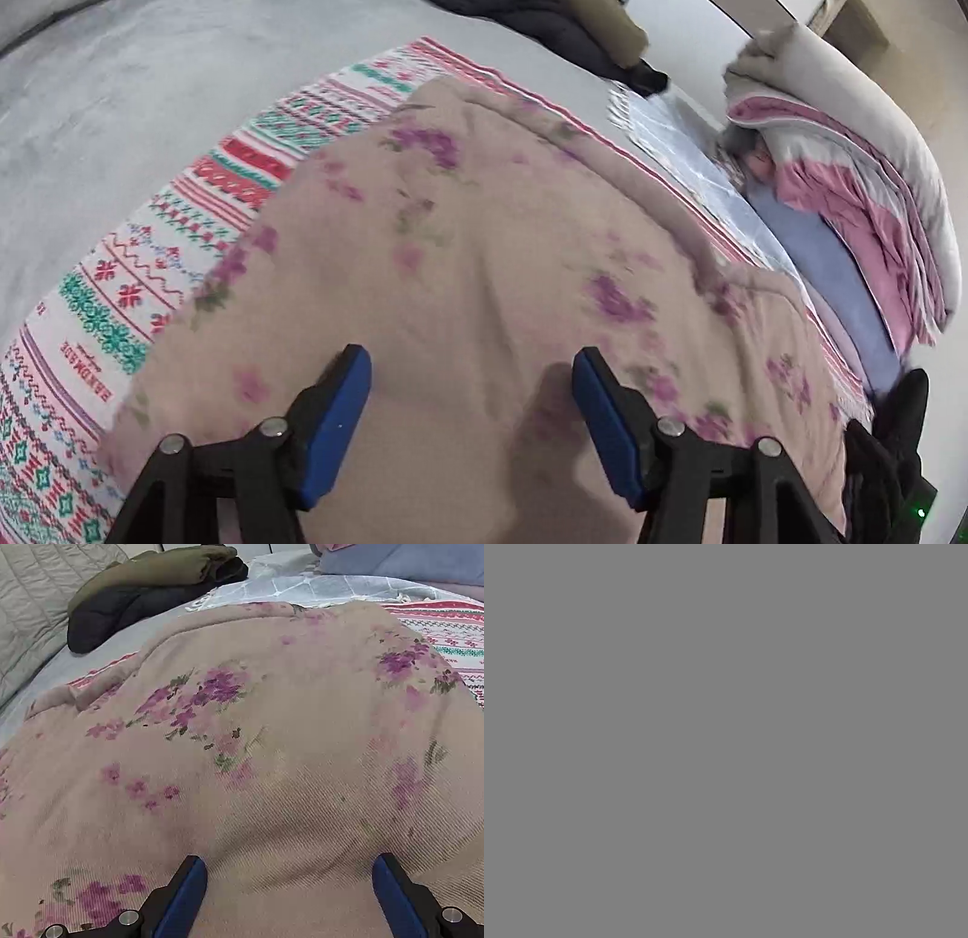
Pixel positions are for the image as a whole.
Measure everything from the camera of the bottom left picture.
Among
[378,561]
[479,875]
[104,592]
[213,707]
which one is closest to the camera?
[479,875]

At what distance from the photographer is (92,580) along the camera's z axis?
2.516ft

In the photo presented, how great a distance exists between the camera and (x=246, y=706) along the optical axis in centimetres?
15.1

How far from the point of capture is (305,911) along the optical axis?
0.265 ft

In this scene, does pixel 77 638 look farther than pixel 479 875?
Yes

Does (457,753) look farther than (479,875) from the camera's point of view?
Yes

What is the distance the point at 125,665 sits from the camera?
0.237 metres

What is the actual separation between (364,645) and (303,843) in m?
0.139

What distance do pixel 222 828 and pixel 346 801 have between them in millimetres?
50

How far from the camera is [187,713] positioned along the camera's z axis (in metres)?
0.162

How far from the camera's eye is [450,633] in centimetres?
27.2

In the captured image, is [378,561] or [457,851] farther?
[378,561]

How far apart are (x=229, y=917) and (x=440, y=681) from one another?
0.157 m

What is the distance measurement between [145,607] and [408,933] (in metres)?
0.796

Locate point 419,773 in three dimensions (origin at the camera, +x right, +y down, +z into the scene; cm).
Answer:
(6.9, 1.1, 9.6)

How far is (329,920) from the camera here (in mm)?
76

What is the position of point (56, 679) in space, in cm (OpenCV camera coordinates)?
(-50.1, -18.2, 63.5)

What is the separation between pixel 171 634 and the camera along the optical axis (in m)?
0.227

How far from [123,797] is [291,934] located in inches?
3.91

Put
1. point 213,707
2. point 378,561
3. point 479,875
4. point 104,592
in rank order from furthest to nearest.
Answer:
point 104,592
point 378,561
point 213,707
point 479,875

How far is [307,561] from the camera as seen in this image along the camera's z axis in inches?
28.16

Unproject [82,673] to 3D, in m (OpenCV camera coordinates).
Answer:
(-0.365, -0.164, 0.561)

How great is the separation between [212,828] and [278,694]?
0.262ft
